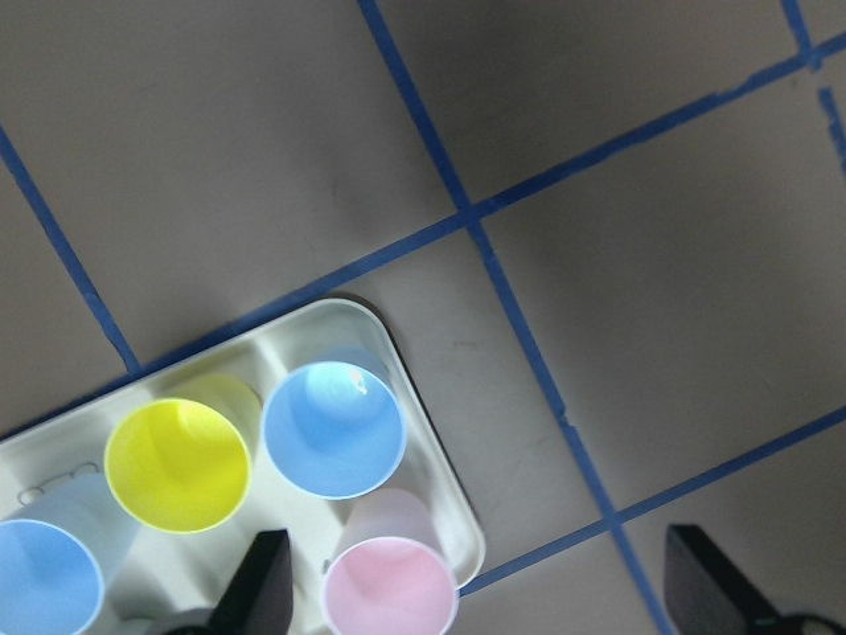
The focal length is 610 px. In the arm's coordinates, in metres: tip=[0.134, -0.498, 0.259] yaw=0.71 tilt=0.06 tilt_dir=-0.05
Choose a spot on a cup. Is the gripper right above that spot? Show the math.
Cup: at (66, 543)
Spot straight below the gripper: (432, 349)
Offset right in the image ~ -0.211 m
Offset up in the image ~ -0.089 m
Image right, in the arm's axes = (cos(yaw), sin(yaw)) = (cos(0.71), sin(0.71)) = (0.758, 0.652)
Image up, in the arm's axes = (-sin(yaw), cos(yaw)) = (-0.652, 0.758)
Move = offset right * image right + offset up * image up = -0.211 * (0.758, 0.652) + (-0.089) * (-0.652, 0.758) = (-0.102, -0.205) m
Goal = tip + move = (0.134, -0.498) + (-0.102, -0.205) = (0.032, -0.703) m
Length of the move = sqrt((-0.102)**2 + (-0.205)**2) = 0.229 m
Lined up (within 0.02 m)? 0.229 >= 0.02, so no
